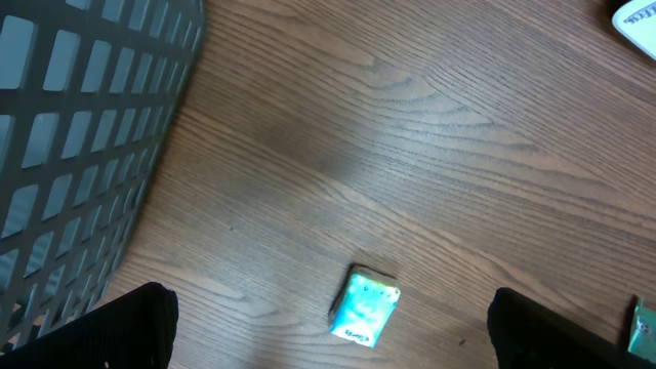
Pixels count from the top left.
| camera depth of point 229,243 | 35 centimeters |
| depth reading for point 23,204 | 15 centimeters |
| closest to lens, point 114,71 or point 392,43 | Point 114,71 |
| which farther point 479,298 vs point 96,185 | Point 479,298 |
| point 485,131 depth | 33 centimeters |
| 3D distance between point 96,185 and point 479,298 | 37 centimeters |
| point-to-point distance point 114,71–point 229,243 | 22 centimeters |
